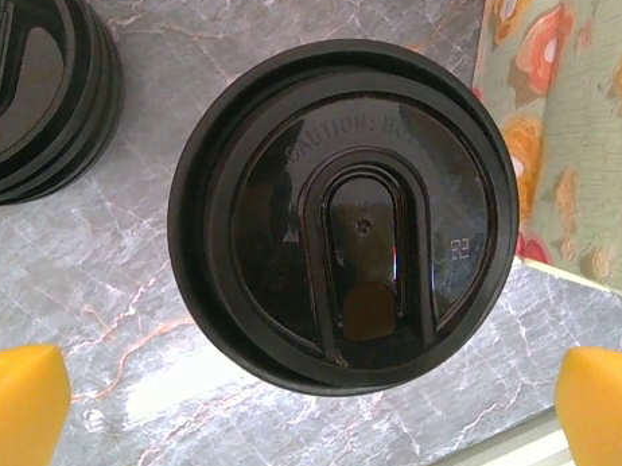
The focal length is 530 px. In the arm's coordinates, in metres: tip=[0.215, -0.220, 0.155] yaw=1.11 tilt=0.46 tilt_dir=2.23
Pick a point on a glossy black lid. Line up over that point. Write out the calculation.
Glossy black lid: at (348, 213)
Spot straight below the gripper: (290, 328)
Error right in the picture ≈ 0.014 m
Error up in the picture ≈ 0.025 m
Picture right, in the arm's axes = (cos(yaw), sin(yaw)) = (cos(1.11), sin(1.11)) = (0.445, 0.896)
Picture up, in the arm's axes = (-sin(yaw), cos(yaw)) = (-0.896, 0.445)
Move = error right × picture right + error up × picture up = 0.014 × (0.445, 0.896) + 0.025 × (-0.896, 0.445) = (-0.016, 0.024) m
Target = tip + move = (0.215, -0.220) + (-0.016, 0.024) = (0.199, -0.196) m
Length of the move = √((-0.016)² + 0.024²) = 0.029 m
Lined up to begin with (within 0.02 m)? 0.029 ≥ 0.02, so no
